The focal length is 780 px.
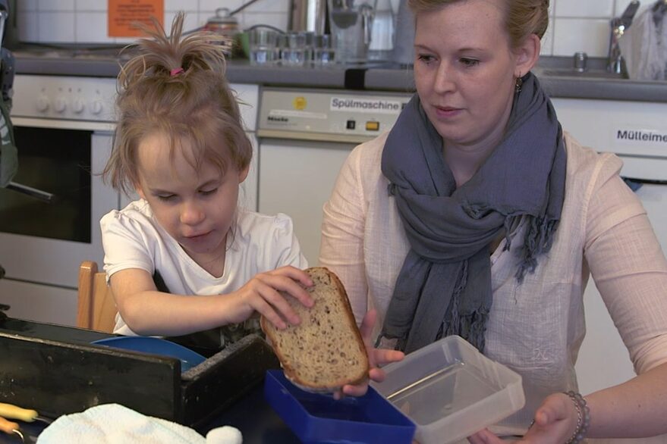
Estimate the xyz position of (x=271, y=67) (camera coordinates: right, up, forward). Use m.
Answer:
(-0.17, 0.42, 2.15)

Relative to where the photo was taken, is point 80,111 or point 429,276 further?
point 80,111

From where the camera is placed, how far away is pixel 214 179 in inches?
42.2

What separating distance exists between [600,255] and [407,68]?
102 centimetres

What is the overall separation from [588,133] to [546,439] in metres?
1.25

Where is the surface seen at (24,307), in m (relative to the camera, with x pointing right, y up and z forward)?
(-1.03, -0.29, 2.60)

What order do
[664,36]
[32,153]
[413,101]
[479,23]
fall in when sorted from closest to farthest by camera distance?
1. [479,23]
2. [413,101]
3. [664,36]
4. [32,153]

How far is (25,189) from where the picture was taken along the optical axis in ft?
8.25

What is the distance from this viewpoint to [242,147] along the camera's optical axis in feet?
3.74

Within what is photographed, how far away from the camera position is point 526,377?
125 centimetres

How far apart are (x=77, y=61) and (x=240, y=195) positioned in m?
0.76

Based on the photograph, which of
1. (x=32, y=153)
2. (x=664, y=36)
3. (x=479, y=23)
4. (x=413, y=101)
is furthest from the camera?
(x=32, y=153)

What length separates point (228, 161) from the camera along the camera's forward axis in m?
1.10

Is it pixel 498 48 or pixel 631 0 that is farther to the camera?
pixel 631 0

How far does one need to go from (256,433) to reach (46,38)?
276 centimetres

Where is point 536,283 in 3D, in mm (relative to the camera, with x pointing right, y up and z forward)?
(315, -96, 1220)

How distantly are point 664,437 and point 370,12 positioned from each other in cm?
176

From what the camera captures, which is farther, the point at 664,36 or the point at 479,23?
the point at 664,36

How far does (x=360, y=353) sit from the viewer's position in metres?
0.84

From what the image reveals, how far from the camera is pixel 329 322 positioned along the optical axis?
880 mm

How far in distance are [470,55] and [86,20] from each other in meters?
2.31

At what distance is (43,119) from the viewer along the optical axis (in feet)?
8.05

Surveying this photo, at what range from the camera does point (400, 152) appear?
128 cm
